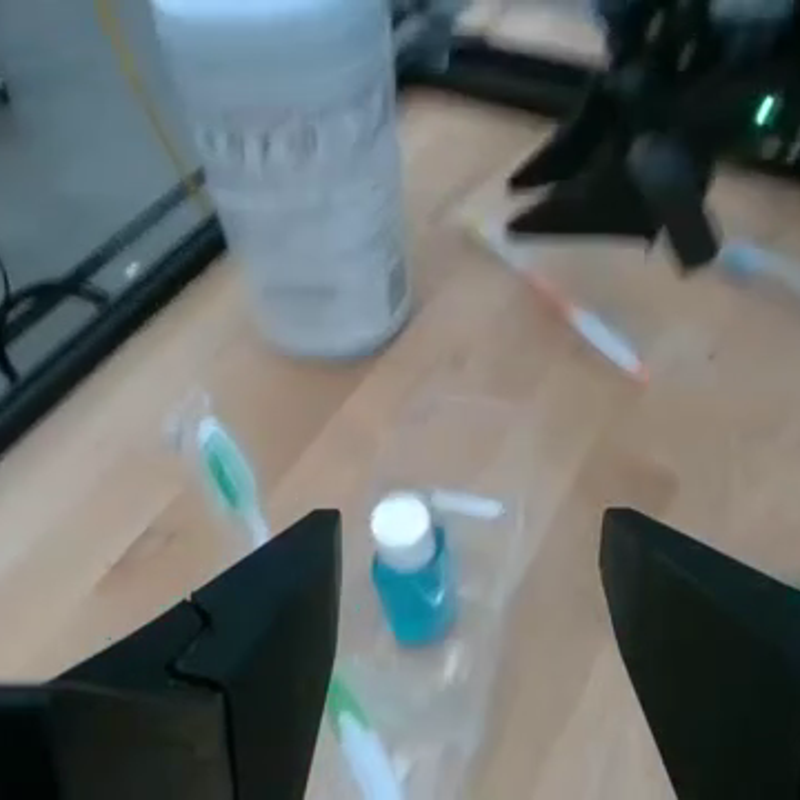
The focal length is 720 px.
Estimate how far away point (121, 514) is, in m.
0.395
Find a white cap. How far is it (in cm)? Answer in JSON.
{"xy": [403, 525], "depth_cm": 27.0}
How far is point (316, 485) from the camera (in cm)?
39.6
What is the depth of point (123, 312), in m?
0.471
